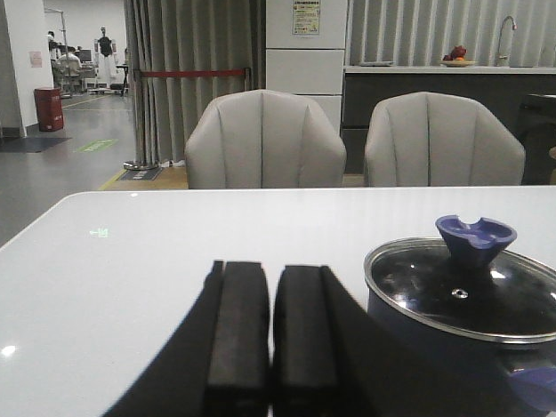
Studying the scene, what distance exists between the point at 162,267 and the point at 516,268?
1.344 ft

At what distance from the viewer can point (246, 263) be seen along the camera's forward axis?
0.111m

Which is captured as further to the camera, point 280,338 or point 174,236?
point 174,236

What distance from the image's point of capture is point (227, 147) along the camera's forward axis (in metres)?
1.309

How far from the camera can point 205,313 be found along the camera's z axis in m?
0.091

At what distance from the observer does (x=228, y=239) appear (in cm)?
66.8

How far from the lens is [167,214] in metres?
0.764

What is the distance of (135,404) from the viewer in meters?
0.066

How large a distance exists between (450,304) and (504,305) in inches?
1.49

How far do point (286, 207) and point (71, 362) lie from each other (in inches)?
18.74

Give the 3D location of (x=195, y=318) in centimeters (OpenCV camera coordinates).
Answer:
(-1.7, 2.2, 8.9)

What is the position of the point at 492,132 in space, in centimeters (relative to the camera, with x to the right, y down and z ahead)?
(63.3, -22.4, 129.2)

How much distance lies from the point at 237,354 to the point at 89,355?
0.387 metres

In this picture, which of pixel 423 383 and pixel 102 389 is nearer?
pixel 423 383

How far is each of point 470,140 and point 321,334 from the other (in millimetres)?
1387

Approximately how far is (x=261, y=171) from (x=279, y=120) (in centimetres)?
16.7

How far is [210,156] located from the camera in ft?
4.133

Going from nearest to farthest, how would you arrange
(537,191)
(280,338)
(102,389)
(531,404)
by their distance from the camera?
(280,338)
(531,404)
(102,389)
(537,191)

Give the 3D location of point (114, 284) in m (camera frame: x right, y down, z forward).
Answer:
(-0.199, 0.092, 0.538)

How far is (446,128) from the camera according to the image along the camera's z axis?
134.8 cm

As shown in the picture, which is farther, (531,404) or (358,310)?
(531,404)

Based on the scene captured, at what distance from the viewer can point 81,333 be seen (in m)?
0.443

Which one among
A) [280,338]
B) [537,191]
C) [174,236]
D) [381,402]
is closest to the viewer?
[381,402]
